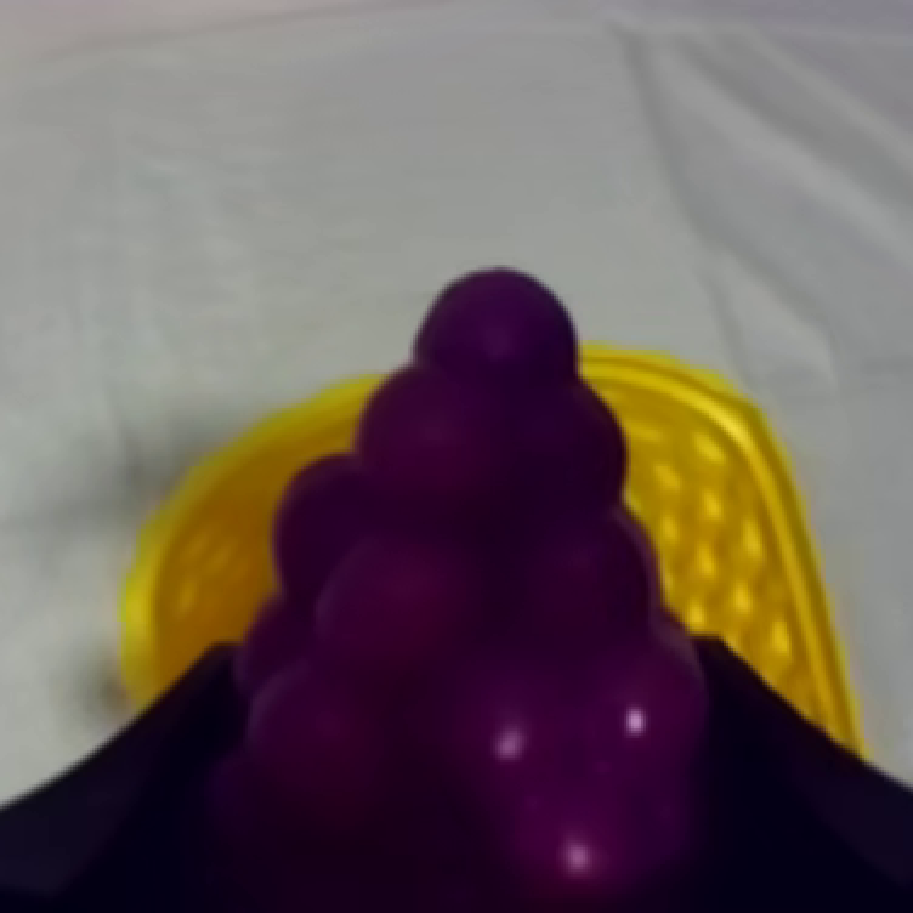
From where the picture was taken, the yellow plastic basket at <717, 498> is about 0.27 meters away.
